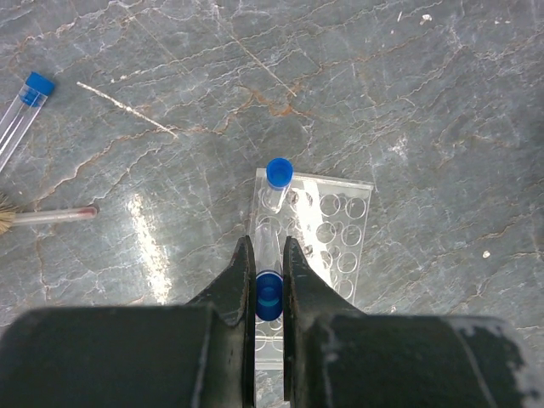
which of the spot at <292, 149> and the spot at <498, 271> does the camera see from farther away The spot at <498, 271>.
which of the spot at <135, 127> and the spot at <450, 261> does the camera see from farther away The spot at <450, 261>.
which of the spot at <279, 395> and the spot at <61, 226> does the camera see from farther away The spot at <279, 395>.
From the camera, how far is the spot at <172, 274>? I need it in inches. 9.3 in.
